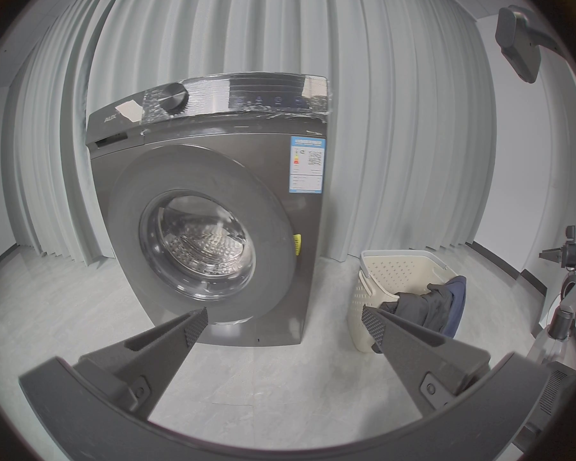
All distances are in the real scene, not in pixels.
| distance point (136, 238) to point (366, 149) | 1.070 m. |
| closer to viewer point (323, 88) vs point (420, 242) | Point (323, 88). |
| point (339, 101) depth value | 0.759 m. |
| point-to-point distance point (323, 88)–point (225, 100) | 0.180 m. |
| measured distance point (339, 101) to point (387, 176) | 0.534 m. |
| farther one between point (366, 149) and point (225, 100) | Point (366, 149). |
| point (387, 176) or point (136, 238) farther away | Point (387, 176). |
